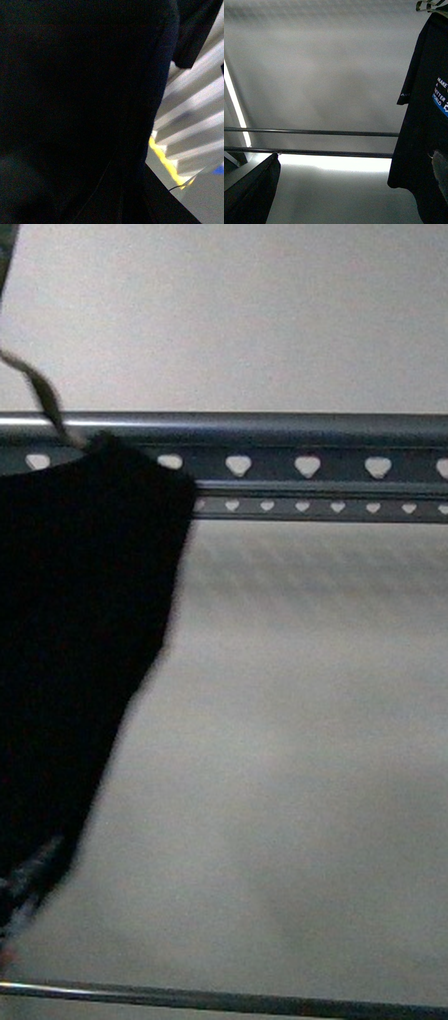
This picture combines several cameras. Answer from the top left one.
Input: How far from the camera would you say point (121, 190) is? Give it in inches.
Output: Somewhere near 2.6 in.
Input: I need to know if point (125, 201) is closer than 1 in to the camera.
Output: No.
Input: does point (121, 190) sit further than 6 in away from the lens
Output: No.
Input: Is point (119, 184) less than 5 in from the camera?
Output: Yes.
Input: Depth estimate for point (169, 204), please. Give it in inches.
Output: Estimated at 2.4 in.
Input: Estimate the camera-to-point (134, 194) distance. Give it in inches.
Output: 2.8 in, roughly.
